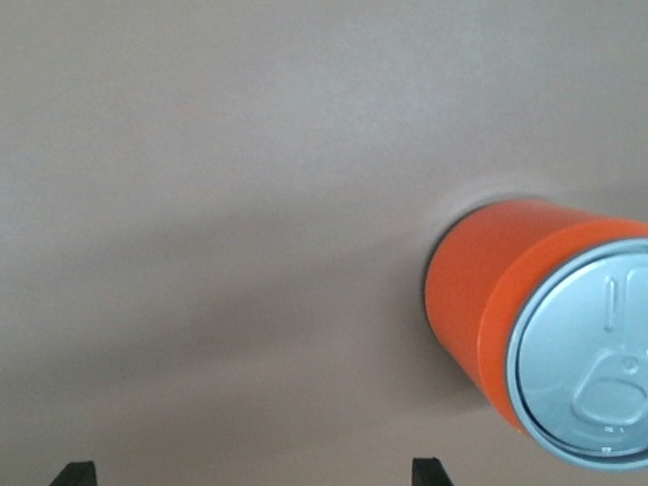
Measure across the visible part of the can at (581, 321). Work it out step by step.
Physical span ≈ 17.3 cm
Endpoints: (553, 454), (605, 215)
Span in pixels = √((605 − 553)² + (454 − 215)²) = 245 px
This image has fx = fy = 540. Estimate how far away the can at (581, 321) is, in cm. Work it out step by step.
Distance from the camera = focal length × physical span / span in pixels = 540 × 17.3 / 245 = 38.1 cm
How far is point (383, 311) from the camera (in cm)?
56.5
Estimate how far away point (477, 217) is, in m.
0.509
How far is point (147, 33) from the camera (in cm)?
50.1
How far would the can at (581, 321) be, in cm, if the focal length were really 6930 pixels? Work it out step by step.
Distance from the camera = focal length × physical span / span in pixels = 6930 × 17.3 / 245 = 489.3 cm
